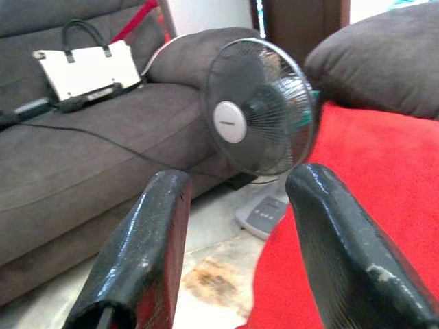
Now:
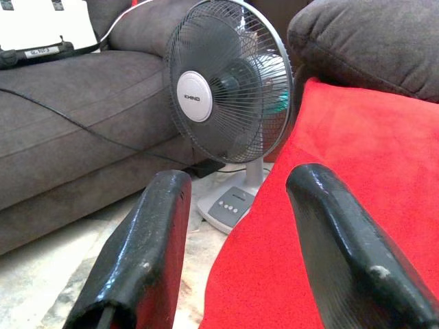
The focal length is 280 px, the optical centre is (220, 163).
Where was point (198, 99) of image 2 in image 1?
[233, 124]
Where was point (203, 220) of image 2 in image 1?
[242, 228]
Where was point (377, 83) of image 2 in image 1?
[380, 106]
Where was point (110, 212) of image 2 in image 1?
hidden
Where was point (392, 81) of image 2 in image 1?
[392, 105]
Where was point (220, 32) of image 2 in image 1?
[248, 68]
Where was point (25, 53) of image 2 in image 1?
[88, 96]
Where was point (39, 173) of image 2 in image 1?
[105, 194]
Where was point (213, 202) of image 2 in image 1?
[250, 211]
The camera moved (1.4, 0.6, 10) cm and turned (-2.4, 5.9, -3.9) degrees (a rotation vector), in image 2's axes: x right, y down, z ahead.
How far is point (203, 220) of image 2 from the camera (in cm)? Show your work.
Match in image 1: (242, 228)
Lens distortion: small
Corrected for the turn = (242, 228) rotated by (2.4, -5.9, 3.9) degrees = (209, 216)
Parallax in x = 209 - 203 = 6 px, too small to triangulate
Depth by eye: about 81.9 cm
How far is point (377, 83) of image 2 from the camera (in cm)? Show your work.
Match in image 1: (380, 106)
Lens distortion: small
Corrected for the turn = (380, 106) rotated by (2.4, -5.9, 3.9) degrees = (349, 107)
Parallax in x = 349 - 377 = -28 px
Pixels from centre = 349 - 220 = 129 px
Depth = (focal length * move right - pixels from centre * move ahead) / parallax = (280 * 1.4 - 129 * 10) / (-28) = (392 - 1290) / (-28) = -898 / (-28) = 32.1 cm
